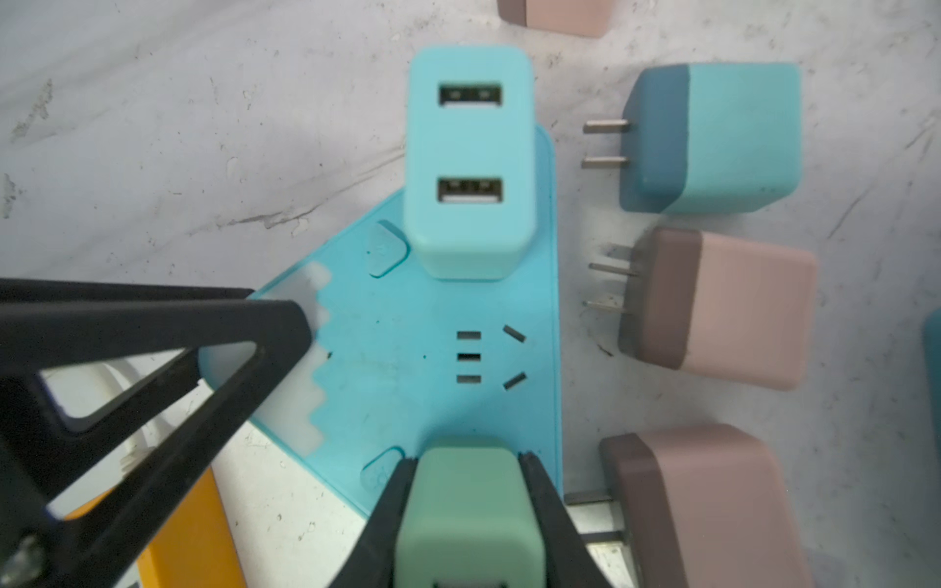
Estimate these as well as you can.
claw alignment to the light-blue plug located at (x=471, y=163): 2 millimeters to the right, 78 millimeters up
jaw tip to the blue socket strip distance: 37 millimeters
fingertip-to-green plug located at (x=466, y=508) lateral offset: 1 millimeter to the right
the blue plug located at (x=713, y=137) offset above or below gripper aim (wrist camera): 79 millimeters up
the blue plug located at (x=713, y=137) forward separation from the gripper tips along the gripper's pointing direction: 48 millimeters
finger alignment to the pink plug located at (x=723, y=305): 77 millimeters to the right, 38 millimeters up
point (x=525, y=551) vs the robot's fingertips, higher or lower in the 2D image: lower
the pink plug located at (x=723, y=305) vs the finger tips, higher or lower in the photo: higher
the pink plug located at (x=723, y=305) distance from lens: 97 millimeters
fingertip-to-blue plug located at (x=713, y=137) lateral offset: 78 millimeters to the right
